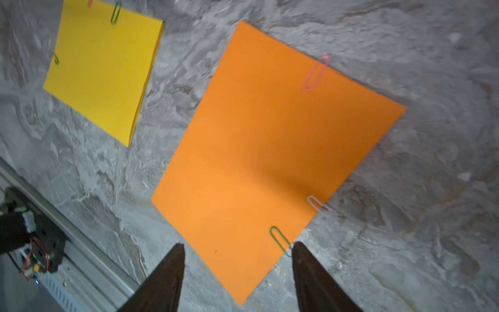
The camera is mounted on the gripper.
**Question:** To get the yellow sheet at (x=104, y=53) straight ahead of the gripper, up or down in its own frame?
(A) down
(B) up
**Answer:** (B) up

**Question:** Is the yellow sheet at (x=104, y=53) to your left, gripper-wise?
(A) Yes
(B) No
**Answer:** (A) Yes

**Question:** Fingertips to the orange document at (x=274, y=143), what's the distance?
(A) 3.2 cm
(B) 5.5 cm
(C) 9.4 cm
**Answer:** (C) 9.4 cm

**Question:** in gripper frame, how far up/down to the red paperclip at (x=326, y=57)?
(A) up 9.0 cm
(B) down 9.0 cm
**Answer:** (A) up 9.0 cm

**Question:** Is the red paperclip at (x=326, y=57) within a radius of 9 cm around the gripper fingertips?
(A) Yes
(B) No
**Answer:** (B) No

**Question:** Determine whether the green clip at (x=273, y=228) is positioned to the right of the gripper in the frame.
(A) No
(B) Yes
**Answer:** (B) Yes

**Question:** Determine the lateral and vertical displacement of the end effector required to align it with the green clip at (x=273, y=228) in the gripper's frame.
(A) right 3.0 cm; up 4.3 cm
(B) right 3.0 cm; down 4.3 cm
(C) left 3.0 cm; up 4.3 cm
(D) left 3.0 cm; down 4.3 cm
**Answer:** (B) right 3.0 cm; down 4.3 cm

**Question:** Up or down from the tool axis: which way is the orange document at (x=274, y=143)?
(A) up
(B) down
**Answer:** (A) up

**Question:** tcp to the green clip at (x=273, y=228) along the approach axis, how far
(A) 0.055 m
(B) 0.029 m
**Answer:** (A) 0.055 m

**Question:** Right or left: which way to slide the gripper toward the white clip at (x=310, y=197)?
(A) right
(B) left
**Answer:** (A) right

